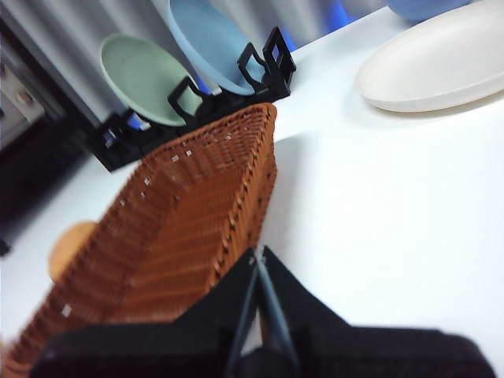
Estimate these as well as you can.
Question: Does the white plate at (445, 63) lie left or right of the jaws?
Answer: right

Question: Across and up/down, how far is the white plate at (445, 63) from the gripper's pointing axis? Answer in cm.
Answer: right 20.0 / up 5.8

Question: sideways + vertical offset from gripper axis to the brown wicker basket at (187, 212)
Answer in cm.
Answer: left 8.2 / down 10.3

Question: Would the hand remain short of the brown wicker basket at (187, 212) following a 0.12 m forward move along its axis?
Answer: Yes.

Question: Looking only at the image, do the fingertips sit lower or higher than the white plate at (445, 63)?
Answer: Lower.

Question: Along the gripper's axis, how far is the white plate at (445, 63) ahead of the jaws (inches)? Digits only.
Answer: 11.9

